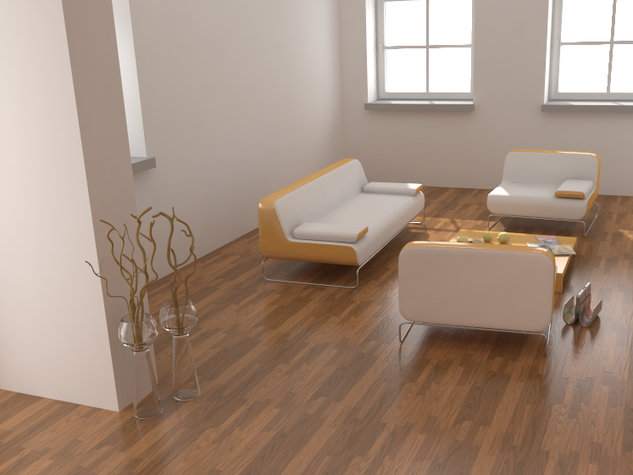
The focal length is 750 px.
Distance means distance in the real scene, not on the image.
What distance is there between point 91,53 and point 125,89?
7.25 feet

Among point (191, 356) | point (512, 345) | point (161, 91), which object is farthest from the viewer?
point (161, 91)

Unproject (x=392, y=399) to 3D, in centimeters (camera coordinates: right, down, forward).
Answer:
(41, 87, 400)

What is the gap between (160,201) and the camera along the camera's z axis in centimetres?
612

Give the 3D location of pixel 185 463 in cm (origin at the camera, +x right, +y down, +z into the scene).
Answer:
(-61, 106, 350)

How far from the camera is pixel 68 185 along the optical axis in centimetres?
374

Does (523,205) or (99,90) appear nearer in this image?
(99,90)

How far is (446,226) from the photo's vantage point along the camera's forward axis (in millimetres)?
7389

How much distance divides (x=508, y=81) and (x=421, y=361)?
16.5 ft

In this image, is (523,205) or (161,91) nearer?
(161,91)

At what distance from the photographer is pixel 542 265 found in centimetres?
424

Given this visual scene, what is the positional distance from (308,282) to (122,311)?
7.10 feet

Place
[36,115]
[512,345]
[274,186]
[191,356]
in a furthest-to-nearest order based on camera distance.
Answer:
[274,186] > [512,345] > [191,356] > [36,115]

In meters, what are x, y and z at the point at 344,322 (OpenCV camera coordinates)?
(0.19, 0.58, 5.08)

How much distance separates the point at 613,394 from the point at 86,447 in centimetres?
273

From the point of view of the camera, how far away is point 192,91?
644 cm

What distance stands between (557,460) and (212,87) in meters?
4.55

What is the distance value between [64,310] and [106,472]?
37.0 inches

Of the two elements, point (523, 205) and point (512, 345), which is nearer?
point (512, 345)

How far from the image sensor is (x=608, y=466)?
3.30 m

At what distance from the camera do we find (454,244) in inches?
175

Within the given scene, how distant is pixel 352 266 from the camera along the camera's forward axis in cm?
626

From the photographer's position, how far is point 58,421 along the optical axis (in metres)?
3.95
